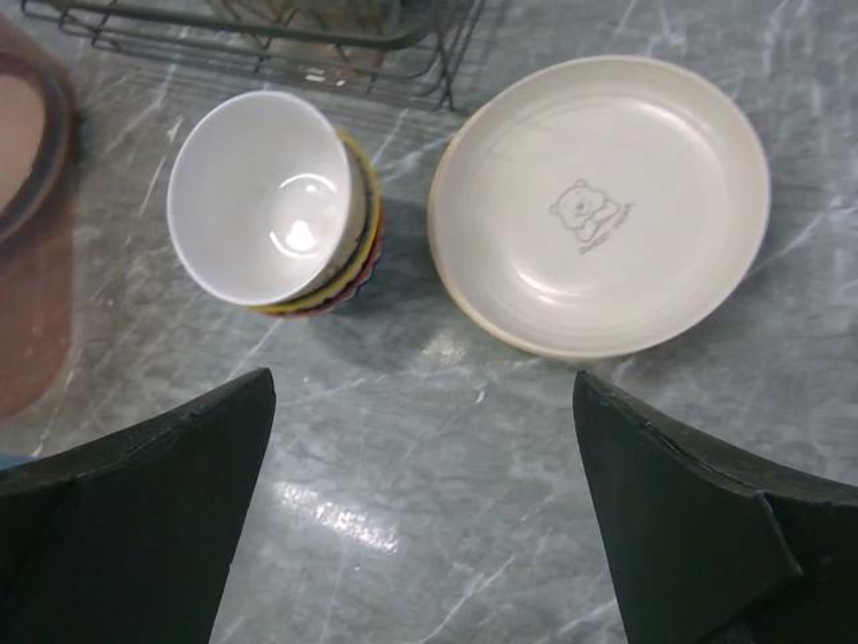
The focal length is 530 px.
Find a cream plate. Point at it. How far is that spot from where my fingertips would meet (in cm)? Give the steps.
Where the fingertips would meet: at (419, 384), depth ≈ 14.9 cm
Cream plate: at (599, 197), depth ≈ 34.3 cm
Ahead = object depth - fingertip depth = 34.3 - 14.9 = 19.4 cm
Right of the fingertips ≈ 11.0 cm
Down from the fingertips ≈ -9.8 cm
Distance = sqrt(ahead^2 + right^2 + down^2) = sqrt(19.4^2 + 11.0^2 + (-9.8)^2) = 24.4 cm
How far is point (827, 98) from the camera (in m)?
0.336
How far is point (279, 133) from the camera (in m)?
0.296
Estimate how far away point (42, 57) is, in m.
0.509
